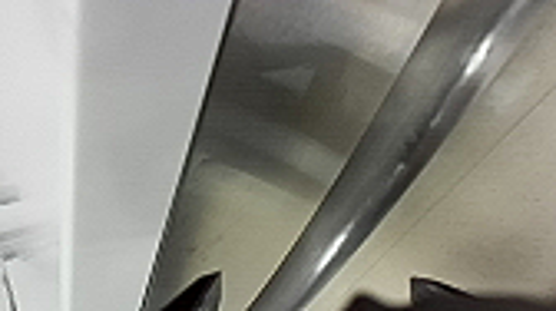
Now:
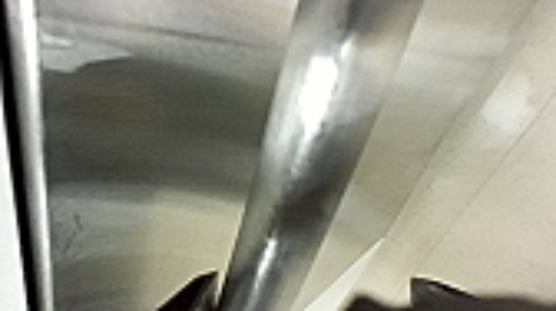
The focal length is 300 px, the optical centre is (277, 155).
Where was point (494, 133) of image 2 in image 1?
[506, 112]
